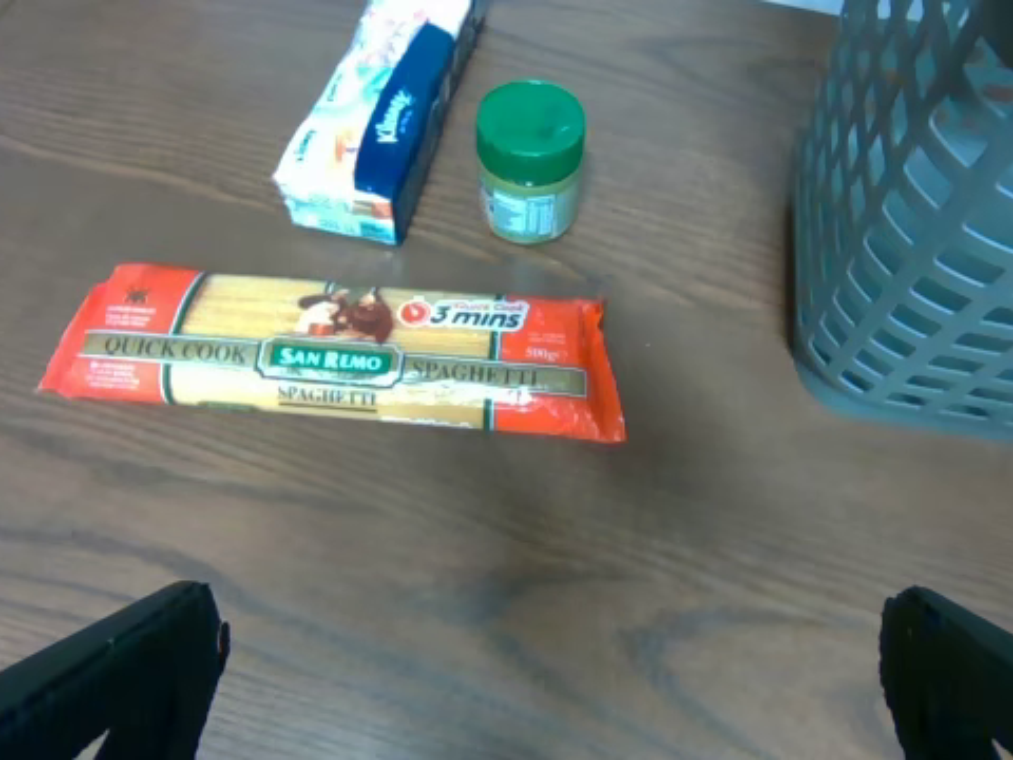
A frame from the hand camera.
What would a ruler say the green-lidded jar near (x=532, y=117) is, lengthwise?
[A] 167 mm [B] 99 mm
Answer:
B
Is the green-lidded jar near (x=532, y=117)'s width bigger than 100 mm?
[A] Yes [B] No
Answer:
B
